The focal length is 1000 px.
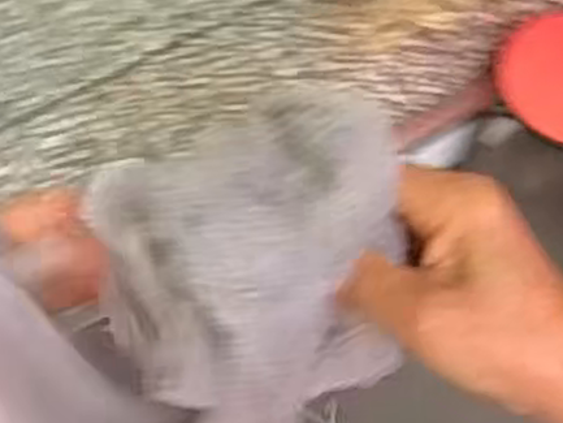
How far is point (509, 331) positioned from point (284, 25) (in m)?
1.010

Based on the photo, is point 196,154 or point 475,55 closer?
point 196,154

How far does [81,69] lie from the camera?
129.7 cm

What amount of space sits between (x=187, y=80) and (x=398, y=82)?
274 mm

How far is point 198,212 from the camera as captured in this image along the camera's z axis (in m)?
0.298

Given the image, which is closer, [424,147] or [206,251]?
[206,251]

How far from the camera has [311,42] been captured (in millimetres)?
1308

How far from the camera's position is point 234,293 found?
11.52 inches

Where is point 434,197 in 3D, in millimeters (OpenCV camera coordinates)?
(55, -5, 354)

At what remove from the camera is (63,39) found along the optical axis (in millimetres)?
1303

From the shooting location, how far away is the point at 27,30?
4.293ft

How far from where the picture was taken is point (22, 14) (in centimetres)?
131.4

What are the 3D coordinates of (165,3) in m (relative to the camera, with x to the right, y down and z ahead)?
(-0.152, -0.274, 1.326)

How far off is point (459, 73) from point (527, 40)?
0.136m

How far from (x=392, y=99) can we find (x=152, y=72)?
31.3 cm

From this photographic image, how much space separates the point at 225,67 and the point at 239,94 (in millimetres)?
44

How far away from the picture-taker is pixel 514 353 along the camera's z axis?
1.129 feet

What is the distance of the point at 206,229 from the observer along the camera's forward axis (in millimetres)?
294

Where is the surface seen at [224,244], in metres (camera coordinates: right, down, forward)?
(-0.017, 0.009, 0.292)

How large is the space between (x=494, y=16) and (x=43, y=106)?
610 millimetres

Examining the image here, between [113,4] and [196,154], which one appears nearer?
[196,154]
